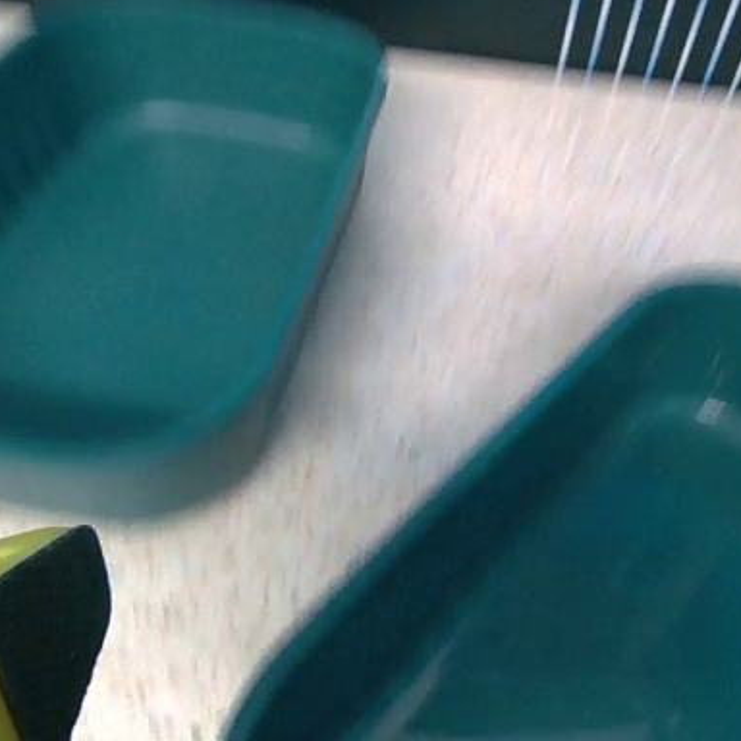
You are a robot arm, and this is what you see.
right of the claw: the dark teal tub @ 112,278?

No.

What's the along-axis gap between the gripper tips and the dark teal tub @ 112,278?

Approx. 0.215 m.

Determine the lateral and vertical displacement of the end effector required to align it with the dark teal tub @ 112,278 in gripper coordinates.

0.148 m to the left, then 0.065 m down.

